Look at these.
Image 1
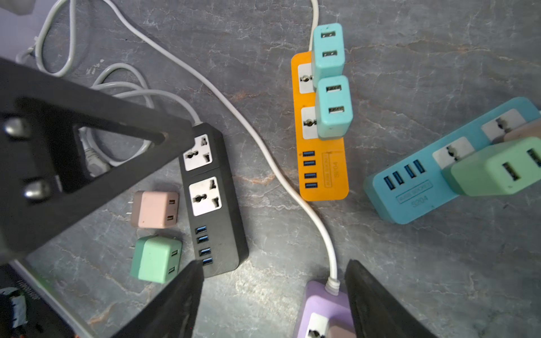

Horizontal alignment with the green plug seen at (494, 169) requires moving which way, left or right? Right.
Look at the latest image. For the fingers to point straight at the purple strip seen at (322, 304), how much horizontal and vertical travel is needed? 47 millimeters right; 103 millimeters down.
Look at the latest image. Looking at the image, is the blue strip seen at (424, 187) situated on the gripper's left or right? Right.
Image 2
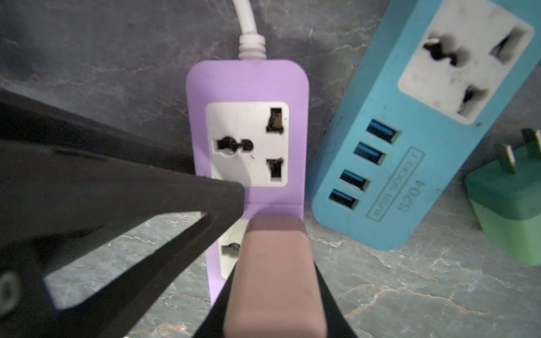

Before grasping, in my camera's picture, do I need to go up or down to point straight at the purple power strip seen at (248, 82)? Up.
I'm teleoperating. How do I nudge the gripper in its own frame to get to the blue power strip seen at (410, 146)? 57 millimeters right; 58 millimeters up; 9 millimeters forward.
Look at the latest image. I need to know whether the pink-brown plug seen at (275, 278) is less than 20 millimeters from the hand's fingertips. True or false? False.
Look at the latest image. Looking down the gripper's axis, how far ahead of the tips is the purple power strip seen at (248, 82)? 17 millimeters.
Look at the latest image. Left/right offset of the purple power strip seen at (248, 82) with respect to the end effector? 8 millimeters left.
